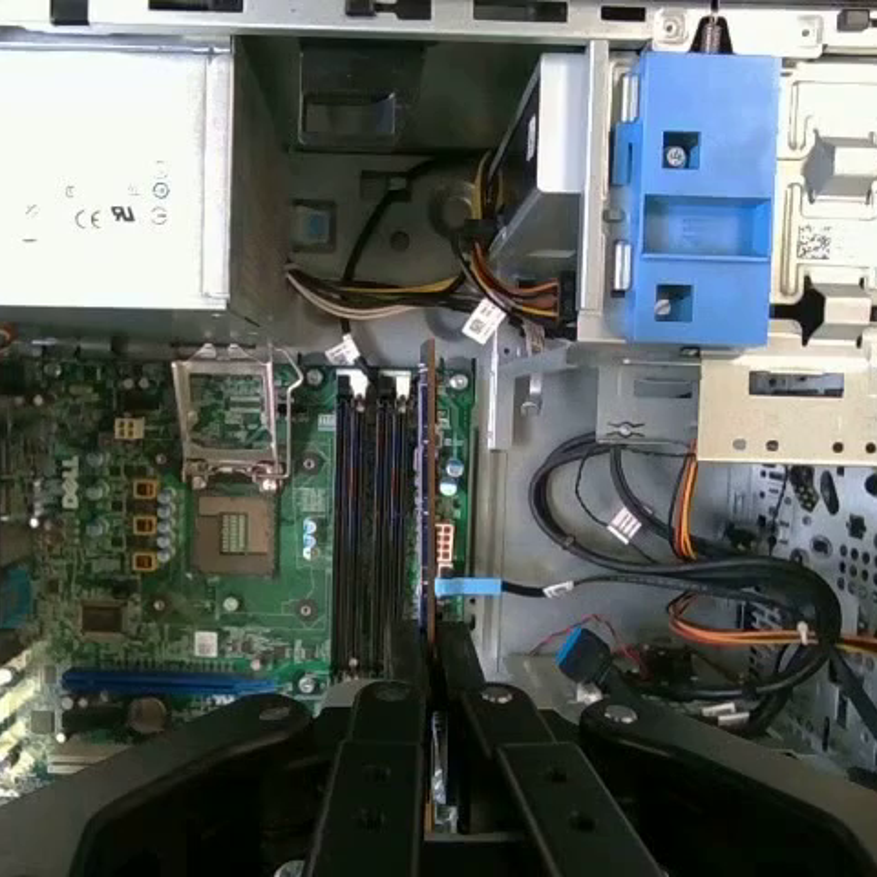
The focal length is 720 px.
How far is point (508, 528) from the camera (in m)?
0.377
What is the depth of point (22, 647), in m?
0.368
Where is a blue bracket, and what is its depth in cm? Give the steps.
Location: (695, 159)
Edge pixels: (686, 342), (699, 54)
Size in the image = sqrt((699 - 686)^2 + (342 - 54)^2) = 288 px
Physical size: about 8.1 cm
Depth = focal length * physical size / size in the image = 720 * 8.1 / 288 = 20.2 cm
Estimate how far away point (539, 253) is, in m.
0.295
